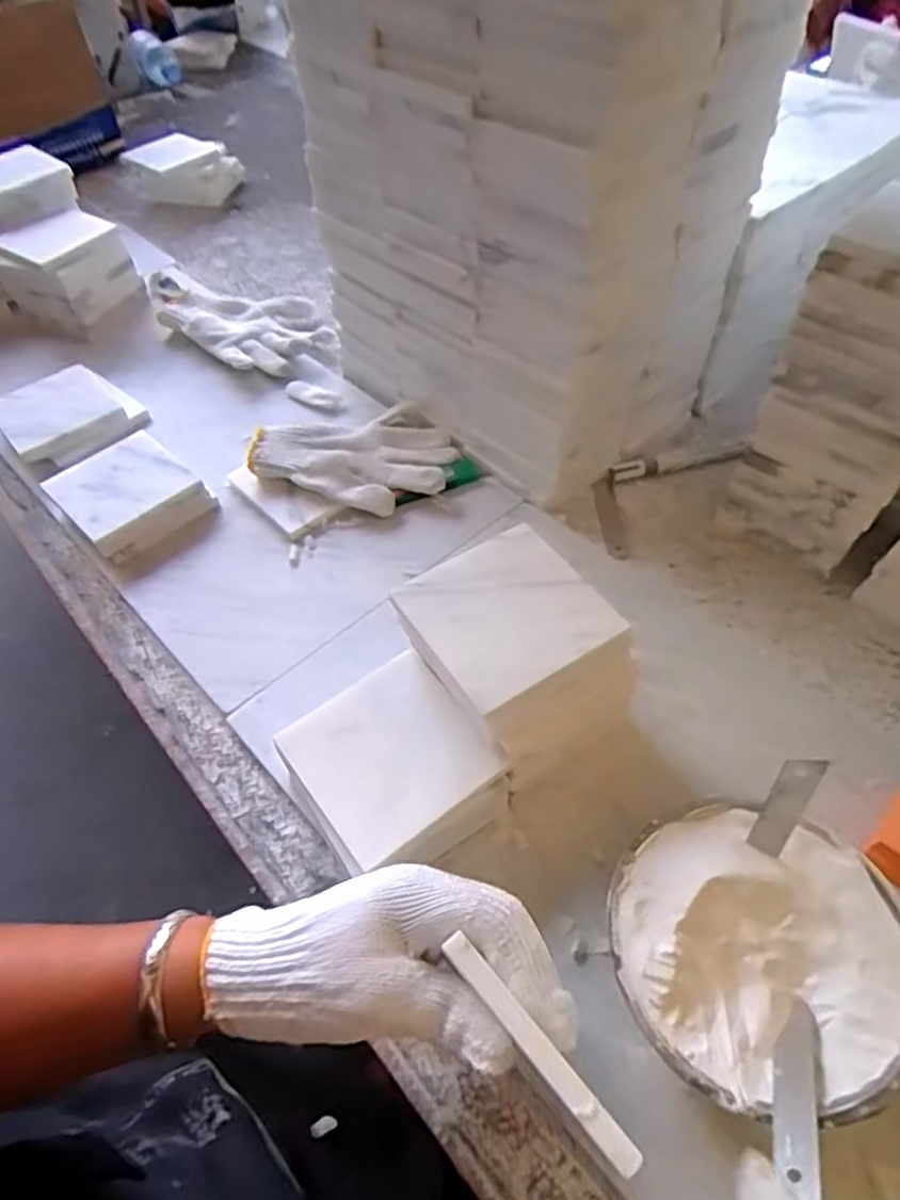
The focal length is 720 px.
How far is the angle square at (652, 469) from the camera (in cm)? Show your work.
Edge pixels: (614, 558), (744, 442)
Actual size ~ 15.4 cm
Size in the image = sqrt((744 - 614)**2 + (558 - 442)**2) = 174 px
Depth = focal length * actual size / size in the image = 720 * 15.4 / 174 = 63.7 cm
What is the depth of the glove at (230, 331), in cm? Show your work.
Edge pixels: (152, 308), (339, 349)
Actual size ~ 21.7 cm
Size in the image = sqrt((339 - 152)**2 + (349 - 308)**2) = 191 px
Depth = focal length * actual size / size in the image = 720 * 21.7 / 191 = 81.8 cm
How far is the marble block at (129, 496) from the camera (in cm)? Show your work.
Edge pixels: (78, 529), (182, 463)
Actual size ~ 10.7 cm
Size in the image = sqrt((182 - 78)**2 + (529 - 463)**2) = 123 px
Depth = focal length * actual size / size in the image = 720 * 10.7 / 123 = 62.6 cm
